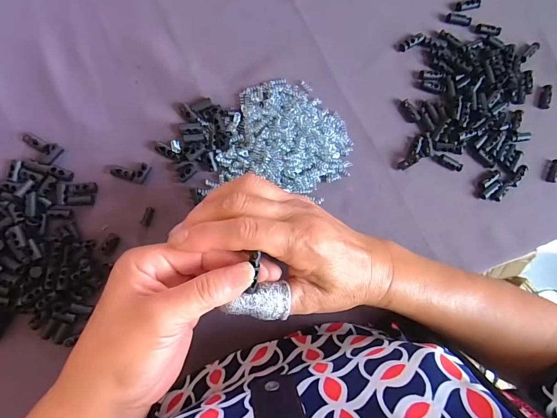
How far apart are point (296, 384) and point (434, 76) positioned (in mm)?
313

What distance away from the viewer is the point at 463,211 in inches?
13.65

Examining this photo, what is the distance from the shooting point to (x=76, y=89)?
30.1 centimetres

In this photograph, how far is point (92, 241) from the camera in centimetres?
29.5

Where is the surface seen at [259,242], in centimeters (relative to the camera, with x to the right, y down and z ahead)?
(-1.1, 1.9, 19.4)

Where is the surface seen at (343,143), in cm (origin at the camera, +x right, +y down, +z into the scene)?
(6.2, -6.3, 32.2)

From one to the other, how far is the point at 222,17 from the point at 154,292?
0.867ft

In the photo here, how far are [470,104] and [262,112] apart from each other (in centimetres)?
20.8

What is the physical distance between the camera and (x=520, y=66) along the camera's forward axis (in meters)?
0.353

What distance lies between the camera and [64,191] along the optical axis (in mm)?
292

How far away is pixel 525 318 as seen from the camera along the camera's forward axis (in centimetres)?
25.9

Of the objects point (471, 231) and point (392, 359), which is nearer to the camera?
point (392, 359)

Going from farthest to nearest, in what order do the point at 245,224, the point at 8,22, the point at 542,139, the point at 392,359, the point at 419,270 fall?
1. the point at 542,139
2. the point at 8,22
3. the point at 419,270
4. the point at 392,359
5. the point at 245,224

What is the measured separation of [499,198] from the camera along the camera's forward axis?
1.133 feet

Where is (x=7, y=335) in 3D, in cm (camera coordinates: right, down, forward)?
(-22.7, 10.6, 28.5)

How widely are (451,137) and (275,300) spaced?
25.5 centimetres

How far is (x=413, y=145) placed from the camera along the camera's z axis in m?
0.336

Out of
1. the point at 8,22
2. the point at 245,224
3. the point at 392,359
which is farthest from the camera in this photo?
the point at 8,22

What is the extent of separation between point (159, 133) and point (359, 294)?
0.729 ft

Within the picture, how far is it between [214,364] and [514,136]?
1.227 ft

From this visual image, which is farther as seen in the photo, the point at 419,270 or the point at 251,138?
the point at 251,138

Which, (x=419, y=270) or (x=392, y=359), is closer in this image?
(x=392, y=359)

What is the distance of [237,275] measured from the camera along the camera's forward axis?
7.75 inches
